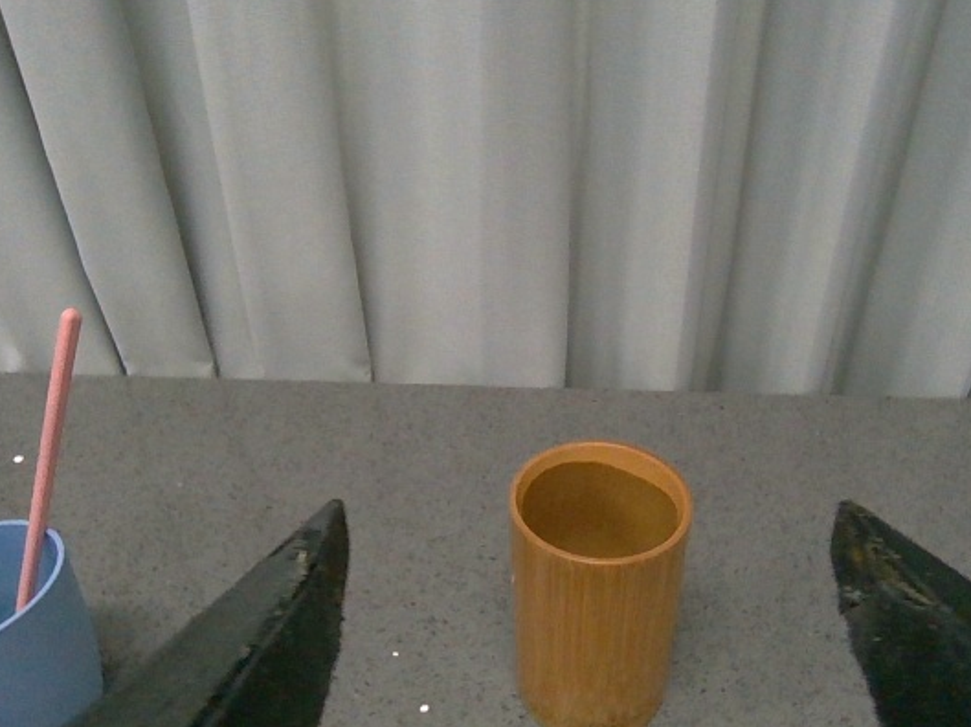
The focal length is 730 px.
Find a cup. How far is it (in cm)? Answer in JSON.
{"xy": [599, 511], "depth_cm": 37.6}
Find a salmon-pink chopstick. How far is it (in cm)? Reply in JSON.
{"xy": [68, 324], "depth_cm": 31.9}
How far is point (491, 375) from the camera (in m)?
0.64
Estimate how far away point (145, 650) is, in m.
0.41
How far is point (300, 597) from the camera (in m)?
0.08
